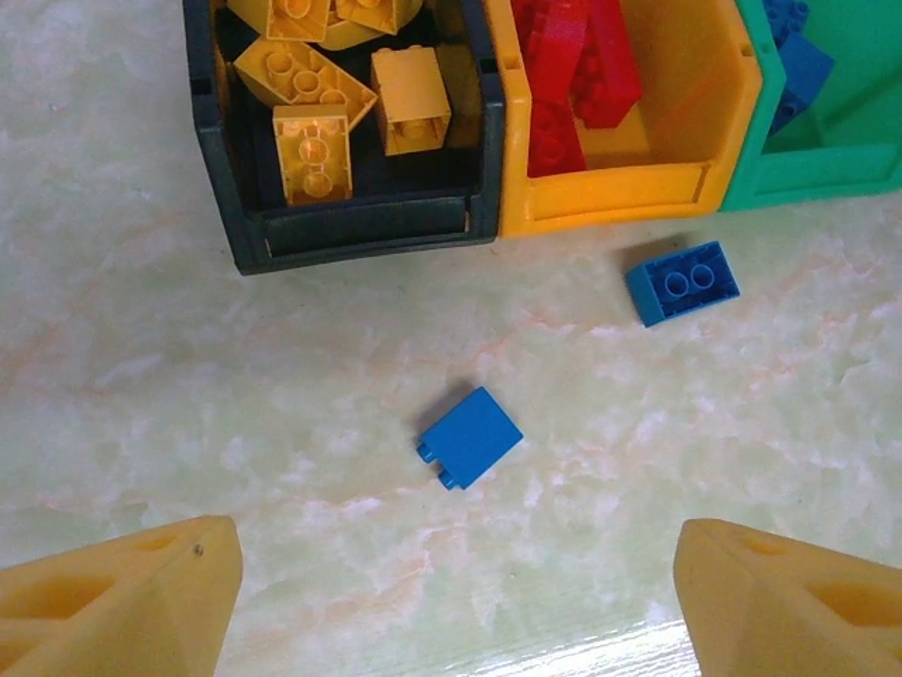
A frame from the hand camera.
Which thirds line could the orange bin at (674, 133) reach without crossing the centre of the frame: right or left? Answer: right
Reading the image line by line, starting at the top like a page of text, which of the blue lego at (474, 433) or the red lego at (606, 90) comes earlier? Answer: the red lego
